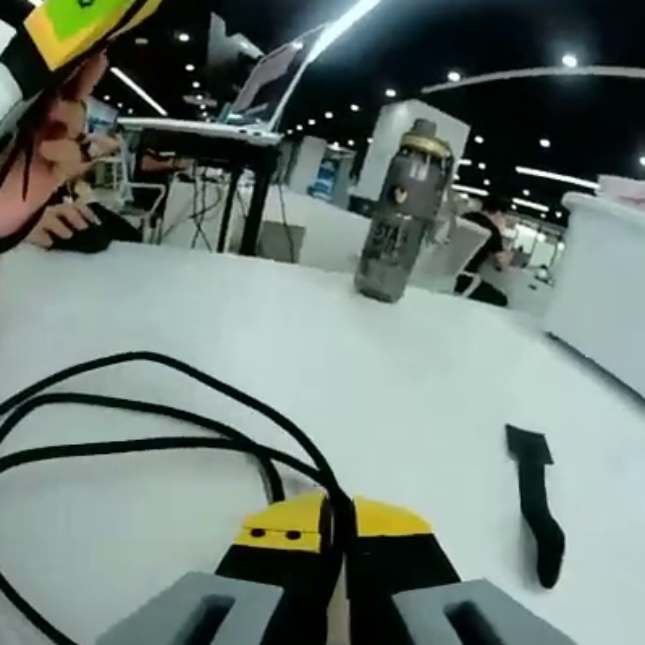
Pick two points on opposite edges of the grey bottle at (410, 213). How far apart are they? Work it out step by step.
Real size ~ 8.4 cm
Edges: (375, 202), (437, 222)
Size in pixels = sqrt((437 - 375)**2 + (222 - 202)**2) = 65 px
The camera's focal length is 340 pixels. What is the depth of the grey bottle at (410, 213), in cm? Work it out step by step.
Distance from the camera = focal length * real size / size in pixels = 340 * 8.4 / 65 = 43.9 cm
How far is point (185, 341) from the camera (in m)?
0.216
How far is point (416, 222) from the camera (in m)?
0.406
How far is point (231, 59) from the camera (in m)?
1.124
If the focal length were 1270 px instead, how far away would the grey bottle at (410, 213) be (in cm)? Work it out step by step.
Distance from the camera = focal length * real size / size in pixels = 1270 * 8.4 / 65 = 164.1 cm
